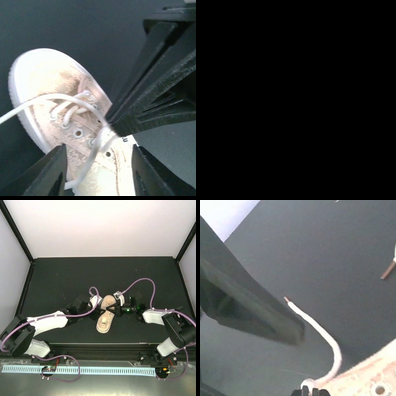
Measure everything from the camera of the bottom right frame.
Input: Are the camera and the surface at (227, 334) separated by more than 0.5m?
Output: no
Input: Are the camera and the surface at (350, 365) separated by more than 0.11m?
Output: yes
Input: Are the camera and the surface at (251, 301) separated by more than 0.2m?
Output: no
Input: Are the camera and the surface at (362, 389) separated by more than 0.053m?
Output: yes
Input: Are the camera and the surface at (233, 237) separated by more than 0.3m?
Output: yes
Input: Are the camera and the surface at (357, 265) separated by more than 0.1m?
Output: yes
